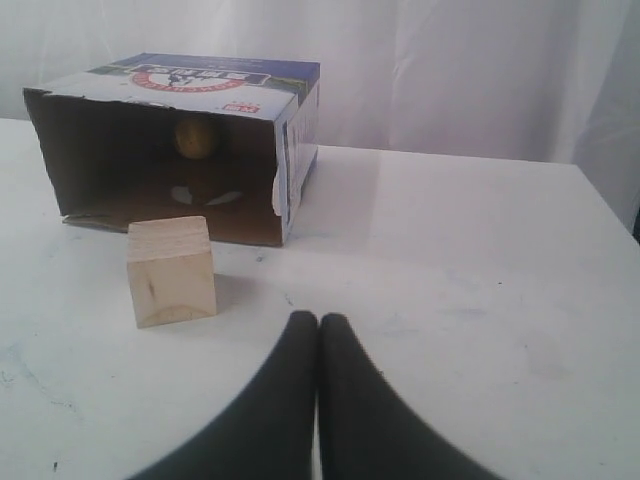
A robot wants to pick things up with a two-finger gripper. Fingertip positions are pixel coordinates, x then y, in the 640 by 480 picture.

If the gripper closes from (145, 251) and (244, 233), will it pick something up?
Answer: No

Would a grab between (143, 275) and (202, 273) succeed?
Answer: No

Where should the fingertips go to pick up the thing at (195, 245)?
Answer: [[118, 276], [224, 261]]

